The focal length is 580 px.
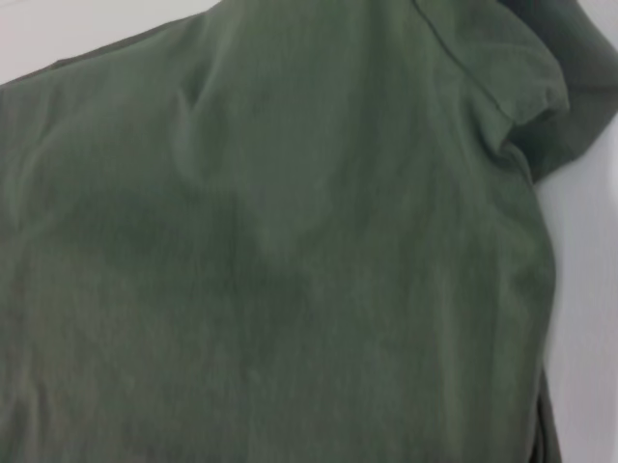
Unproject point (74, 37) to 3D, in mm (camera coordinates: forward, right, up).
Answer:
(370, -150, 123)

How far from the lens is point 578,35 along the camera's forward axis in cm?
20.5

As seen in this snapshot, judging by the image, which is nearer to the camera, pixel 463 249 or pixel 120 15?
pixel 463 249

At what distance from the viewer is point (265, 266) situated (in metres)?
0.246

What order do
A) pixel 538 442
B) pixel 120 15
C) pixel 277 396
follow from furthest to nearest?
1. pixel 120 15
2. pixel 277 396
3. pixel 538 442

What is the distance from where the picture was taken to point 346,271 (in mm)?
228

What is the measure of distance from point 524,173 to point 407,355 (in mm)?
77

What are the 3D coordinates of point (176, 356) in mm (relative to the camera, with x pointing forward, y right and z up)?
(254, -60, -53)

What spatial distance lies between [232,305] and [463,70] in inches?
5.18

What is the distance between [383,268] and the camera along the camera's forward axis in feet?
0.730

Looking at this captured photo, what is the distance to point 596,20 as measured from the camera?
230mm

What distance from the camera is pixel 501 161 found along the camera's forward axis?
202mm

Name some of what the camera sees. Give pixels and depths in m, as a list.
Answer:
- shirt (269, 251): 0.244 m

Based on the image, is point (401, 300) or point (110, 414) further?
point (110, 414)

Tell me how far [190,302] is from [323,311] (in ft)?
0.211

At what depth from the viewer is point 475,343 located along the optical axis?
7.95 inches

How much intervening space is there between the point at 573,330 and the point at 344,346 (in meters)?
0.081

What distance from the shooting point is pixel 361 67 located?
21.0cm
